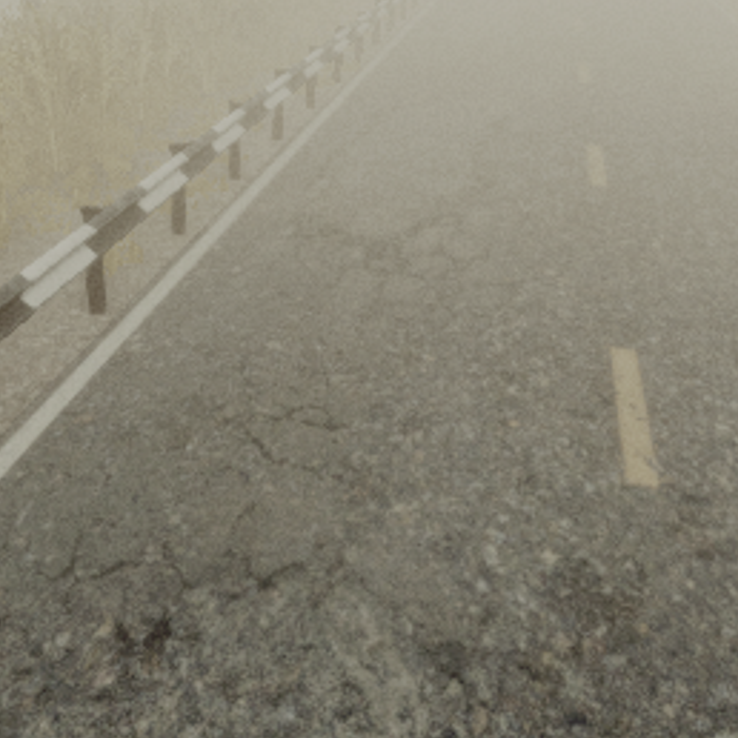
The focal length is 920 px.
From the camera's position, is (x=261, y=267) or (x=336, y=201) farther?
(x=336, y=201)

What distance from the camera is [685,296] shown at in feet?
26.1

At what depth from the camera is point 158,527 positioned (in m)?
4.72

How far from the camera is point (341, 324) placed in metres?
7.07

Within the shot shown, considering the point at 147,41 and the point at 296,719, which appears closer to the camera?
the point at 296,719

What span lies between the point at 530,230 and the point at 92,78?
5.48m

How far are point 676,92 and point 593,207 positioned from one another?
6535 millimetres

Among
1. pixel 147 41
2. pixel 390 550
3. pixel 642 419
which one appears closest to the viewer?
pixel 390 550

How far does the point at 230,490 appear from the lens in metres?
5.06

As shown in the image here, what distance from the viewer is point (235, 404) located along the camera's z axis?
591 centimetres

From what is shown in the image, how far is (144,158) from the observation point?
11.6 metres

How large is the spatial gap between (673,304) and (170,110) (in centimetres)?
793

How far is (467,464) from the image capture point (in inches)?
215

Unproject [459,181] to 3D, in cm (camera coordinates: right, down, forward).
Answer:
(91, -206, 1049)

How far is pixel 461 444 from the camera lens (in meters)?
5.65

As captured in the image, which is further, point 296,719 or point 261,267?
point 261,267

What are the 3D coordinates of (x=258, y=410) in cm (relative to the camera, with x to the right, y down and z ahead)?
(-74, 27, 586)

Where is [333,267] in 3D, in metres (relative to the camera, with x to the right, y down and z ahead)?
(-0.37, -0.89, 8.11)

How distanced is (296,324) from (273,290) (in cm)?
70

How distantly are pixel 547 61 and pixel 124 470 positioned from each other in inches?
563

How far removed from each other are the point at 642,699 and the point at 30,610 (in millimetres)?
2726

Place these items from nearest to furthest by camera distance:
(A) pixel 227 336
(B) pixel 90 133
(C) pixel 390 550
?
(C) pixel 390 550
(A) pixel 227 336
(B) pixel 90 133

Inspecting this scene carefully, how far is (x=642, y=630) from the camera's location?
14.3 ft
